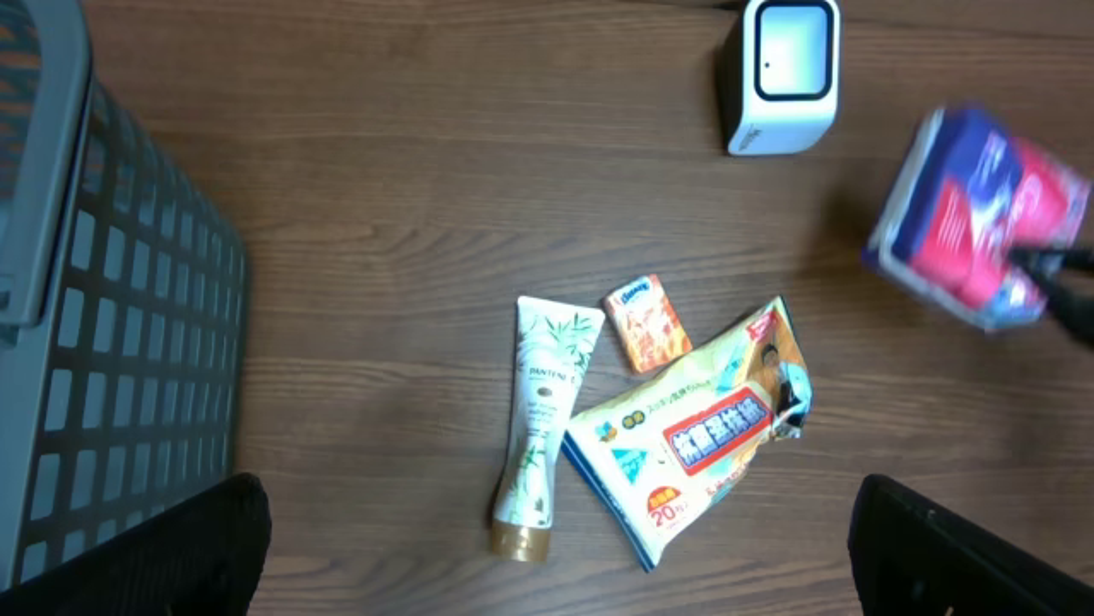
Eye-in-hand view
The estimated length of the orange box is 0.074 m.
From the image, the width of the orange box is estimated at 0.052 m.
